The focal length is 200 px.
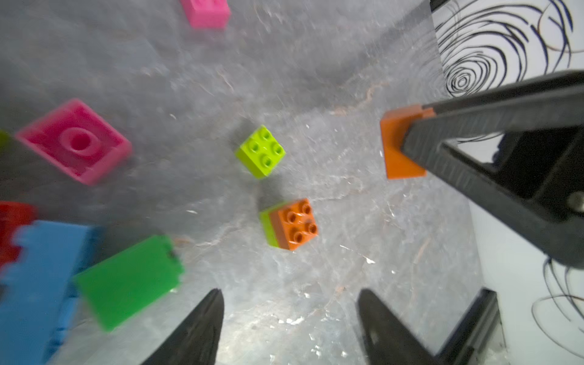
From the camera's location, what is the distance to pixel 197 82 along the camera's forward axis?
0.175 meters

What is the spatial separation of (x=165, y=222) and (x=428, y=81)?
0.547 meters

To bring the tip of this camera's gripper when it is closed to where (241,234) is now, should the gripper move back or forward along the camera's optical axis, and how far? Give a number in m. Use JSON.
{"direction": "forward", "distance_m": 0.085}

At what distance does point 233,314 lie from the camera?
0.168 metres

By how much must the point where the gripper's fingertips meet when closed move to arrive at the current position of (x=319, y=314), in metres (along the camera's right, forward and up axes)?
(0.030, 0.120, -0.079)

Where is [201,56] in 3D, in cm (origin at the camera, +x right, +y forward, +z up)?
(-7.8, 17.9, 10.4)

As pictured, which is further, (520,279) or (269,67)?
(520,279)

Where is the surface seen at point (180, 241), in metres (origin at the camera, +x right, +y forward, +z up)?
(-0.082, 0.154, -0.041)

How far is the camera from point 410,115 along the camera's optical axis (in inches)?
3.95

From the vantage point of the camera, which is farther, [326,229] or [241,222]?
[326,229]

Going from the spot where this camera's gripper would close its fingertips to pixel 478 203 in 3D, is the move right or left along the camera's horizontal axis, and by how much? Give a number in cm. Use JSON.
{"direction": "right", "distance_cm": 8.6}

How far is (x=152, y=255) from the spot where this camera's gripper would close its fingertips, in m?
0.083

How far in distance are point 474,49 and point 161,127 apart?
28.27 inches

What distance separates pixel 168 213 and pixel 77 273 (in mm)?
55

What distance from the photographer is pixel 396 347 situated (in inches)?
2.55

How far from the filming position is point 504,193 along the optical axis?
88mm

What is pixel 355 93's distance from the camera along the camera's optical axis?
29.7 cm

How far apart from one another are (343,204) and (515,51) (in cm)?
57.1

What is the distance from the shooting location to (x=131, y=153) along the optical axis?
0.143 m

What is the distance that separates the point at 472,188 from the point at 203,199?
17.0cm

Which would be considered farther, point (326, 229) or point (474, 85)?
point (474, 85)

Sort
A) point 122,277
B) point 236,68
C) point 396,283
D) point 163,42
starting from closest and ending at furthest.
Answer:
point 122,277
point 163,42
point 236,68
point 396,283

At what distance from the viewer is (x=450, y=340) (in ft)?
1.181

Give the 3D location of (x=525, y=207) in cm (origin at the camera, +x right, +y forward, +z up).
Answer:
(9.8, 8.5, -0.9)

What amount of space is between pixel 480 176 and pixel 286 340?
19.4cm

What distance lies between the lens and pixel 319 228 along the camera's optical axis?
0.230 m

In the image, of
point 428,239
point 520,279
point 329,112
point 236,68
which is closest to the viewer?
point 236,68
